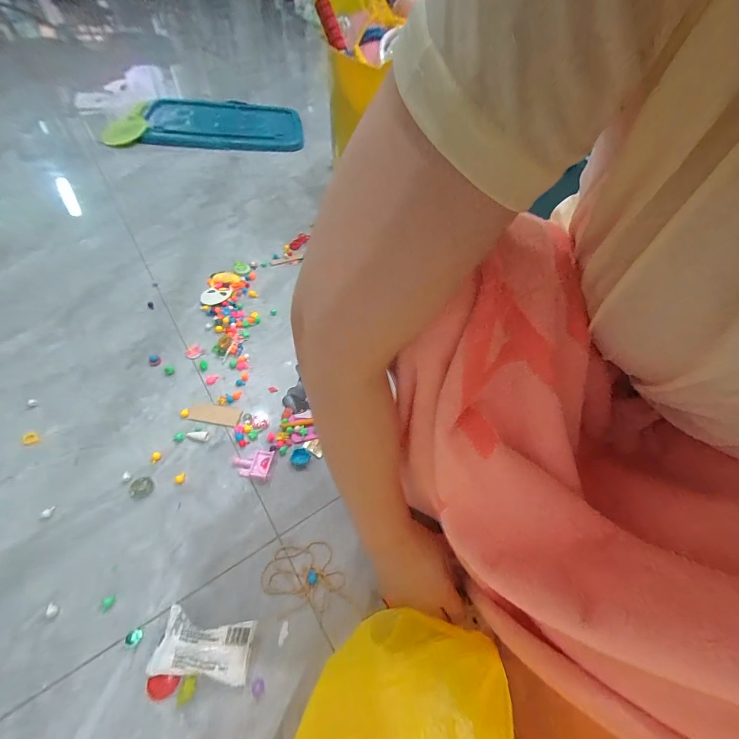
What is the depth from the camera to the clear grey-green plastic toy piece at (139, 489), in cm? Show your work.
Edge pixels: (128, 487), (154, 487)
Actual size across the view ≈ 3.5 cm
Size in pixels = 154 − 128 = 26 px
Focal length ≈ 330 px
Distance = focal length × actual size ÷ size in pixels = 330 × 3.5 ÷ 26 = 44.4 cm
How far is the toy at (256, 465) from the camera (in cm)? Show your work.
Edge pixels: (232, 463), (272, 463)
Actual size across the view ≈ 5.8 cm
Size in pixels = 272 − 232 = 40 px
Distance = focal length × actual size ÷ size in pixels = 330 × 5.8 ÷ 40 = 47.9 cm
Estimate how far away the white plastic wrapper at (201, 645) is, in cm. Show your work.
Edge pixels: (150, 657), (247, 675)
Actual size across the view ≈ 10.5 cm
Size in pixels = √((247 − 150)² + (675 − 657)²) = 99 px
Distance = focal length × actual size ÷ size in pixels = 330 × 10.5 ÷ 99 = 35.0 cm
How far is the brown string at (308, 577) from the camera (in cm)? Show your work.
Edge pixels: (260, 577), (345, 577)
Actual size across the view ≈ 10.6 cm
Size in pixels = 345 − 260 = 85 px
Distance = focal length × actual size ÷ size in pixels = 330 × 10.6 ÷ 85 = 41.2 cm
